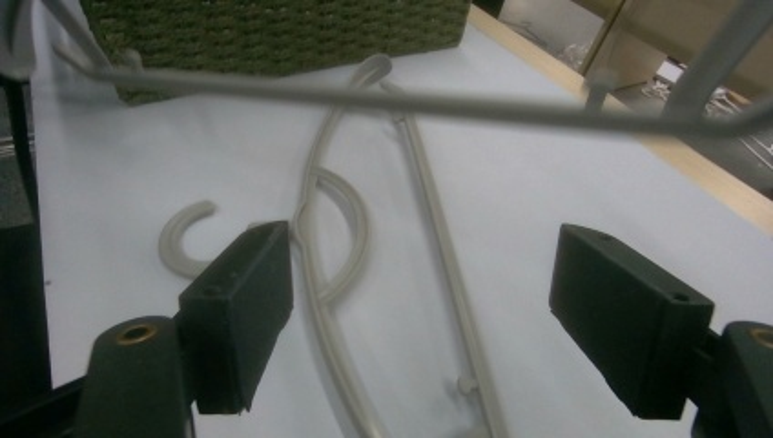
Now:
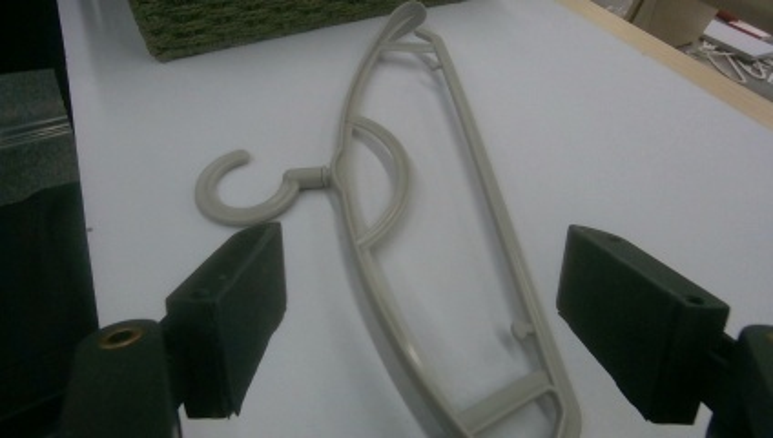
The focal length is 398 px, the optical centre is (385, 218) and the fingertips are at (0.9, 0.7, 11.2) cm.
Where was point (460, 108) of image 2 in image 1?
[419, 162]
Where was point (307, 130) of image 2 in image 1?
[272, 181]
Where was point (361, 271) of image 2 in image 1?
[319, 325]
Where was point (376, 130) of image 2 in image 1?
[338, 183]
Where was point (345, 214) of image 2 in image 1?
[305, 268]
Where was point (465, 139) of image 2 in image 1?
[423, 192]
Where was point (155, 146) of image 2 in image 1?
[120, 195]
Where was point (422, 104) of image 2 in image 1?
[383, 157]
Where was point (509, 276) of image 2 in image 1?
[458, 330]
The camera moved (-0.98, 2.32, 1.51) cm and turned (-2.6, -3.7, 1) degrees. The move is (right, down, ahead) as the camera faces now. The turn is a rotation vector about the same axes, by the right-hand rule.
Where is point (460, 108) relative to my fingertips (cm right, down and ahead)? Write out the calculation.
Same point in image 1: (419, 162)
Lens distortion: small
Without the rotation = (419, 162) rotated by (2.6, 3.7, -1) degrees = (444, 142)
Disparity in y = 142 - 108 = 34 px
Pixels from centre = 142 - 218 = -76 px
Depth = (focal length * move down - pixels from centre * move ahead) / disparity = (398 * 2.32 - (-76) * 1.51) / 34 = (923.36 - (-114.76)) / 34 = 1038.12 / 34 = 30.5 cm
Right of the camera = (x - centre x) * depth / focal length = (460 - 385) * 30.5 / 398 = 5.7 cm
Down from the camera = (y - centre y) * depth / focal length = (108 - 218) * 30.5 / 398 = -8.4 cm
From the fingertips = (right, down, depth) - fingertips = (5.7, -8.4, 30.5) - (0.9, 0.7, 11.2) = (4.8, -9.1, 19.3) cm
Between the fingers? no
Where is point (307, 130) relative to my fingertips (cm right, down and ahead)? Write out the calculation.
Same point in image 1: (272, 181)
Lens distortion: small
Without the rotation = (272, 181) rotated by (2.6, 3.7, -1) degrees = (298, 165)
Disparity in y = 165 - 130 = 35 px
Pixels from centre = 165 - 218 = -53 px
Depth = (focal length * move down - pixels from centre * move ahead) / disparity = (398 * 2.32 - (-53) * 1.51) / 35 = (923.36 - (-80.03)) / 35 = 1003.39 / 35 = 28.7 cm
Right of the camera = (x - centre x) * depth / focal length = (307 - 385) * 28.7 / 398 = -5.6 cm
Down from the camera = (y - centre y) * depth / focal length = (130 - 218) * 28.7 / 398 = -6.3 cm
From the fingertips = (right, down, depth) - fingertips = (-5.6, -6.3, 28.7) - (0.9, 0.7, 11.2) = (-6.5, -7.0, 17.5) cm
Between the fingers? no
